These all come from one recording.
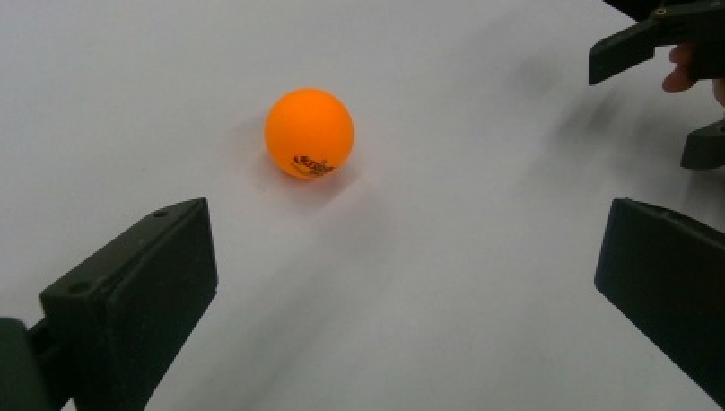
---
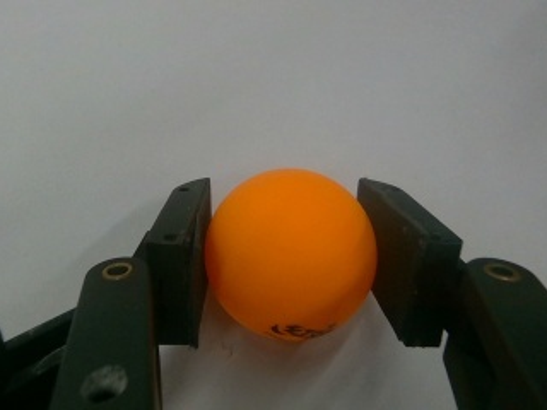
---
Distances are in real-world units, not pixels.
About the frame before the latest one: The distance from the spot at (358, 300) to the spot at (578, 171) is 0.172 m.
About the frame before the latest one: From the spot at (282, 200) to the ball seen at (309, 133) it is 0.036 m.
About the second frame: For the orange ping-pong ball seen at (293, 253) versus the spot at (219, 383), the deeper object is the spot at (219, 383).
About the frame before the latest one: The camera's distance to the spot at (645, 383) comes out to 0.177 m.
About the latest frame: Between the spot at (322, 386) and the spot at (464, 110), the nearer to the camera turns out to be the spot at (322, 386).
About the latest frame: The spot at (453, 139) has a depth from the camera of 0.149 m.
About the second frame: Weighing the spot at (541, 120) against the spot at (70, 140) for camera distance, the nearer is the spot at (70, 140).
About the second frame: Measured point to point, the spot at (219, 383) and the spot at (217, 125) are 0.085 m apart.
